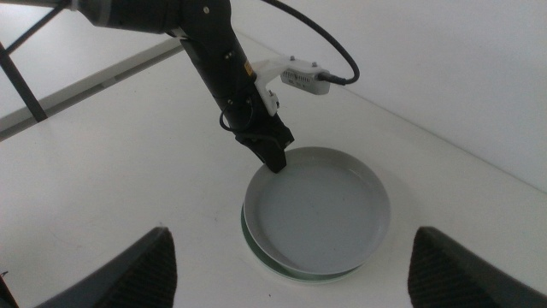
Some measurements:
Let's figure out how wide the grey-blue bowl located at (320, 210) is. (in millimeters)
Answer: 197 millimeters
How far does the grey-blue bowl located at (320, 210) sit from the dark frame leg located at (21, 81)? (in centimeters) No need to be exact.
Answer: 52 centimeters
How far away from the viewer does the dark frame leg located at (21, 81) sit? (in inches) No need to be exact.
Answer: 25 inches
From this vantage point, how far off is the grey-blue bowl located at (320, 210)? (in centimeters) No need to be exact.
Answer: 54 centimeters
